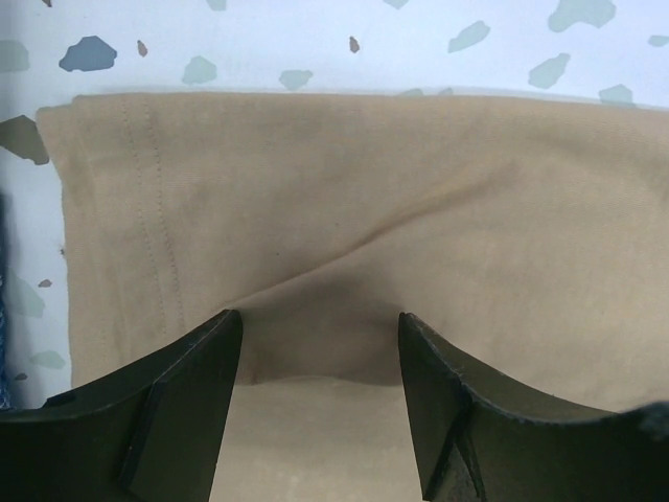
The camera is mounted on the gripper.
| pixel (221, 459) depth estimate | 17 cm |
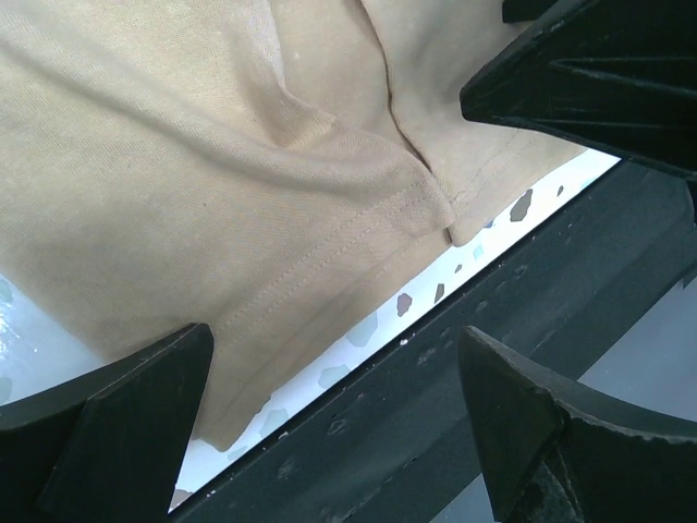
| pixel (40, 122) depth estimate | 11 cm |
